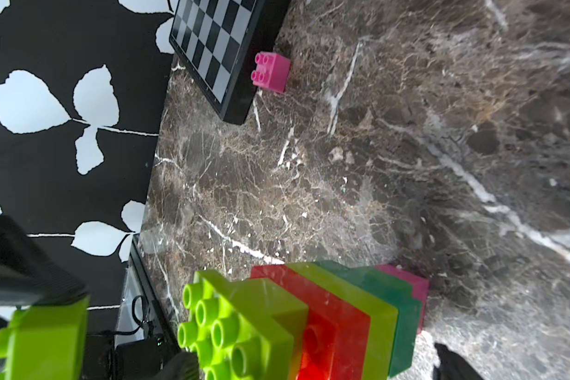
Q: If a divider were set up midway between the loose lime lego brick @ (38, 357) and the pink lego brick @ (271, 70), which compartment would the pink lego brick @ (271, 70) end up in, from the camera's view: left or right?
A: right
Q: With a dark bar growing down from the image's top, would the loose lime lego brick @ (38, 357) stay uncovered longer than the pink lego brick @ (271, 70)?
A: yes
Q: Which is horizontally closer to the image's right edge, the loose lime lego brick @ (38, 357) or the pink lego brick @ (271, 70)?
A: the pink lego brick
Q: If the image is covered over from the bottom upward, is the loose lime lego brick @ (38, 357) hidden before the pink lego brick @ (271, 70)?
A: yes
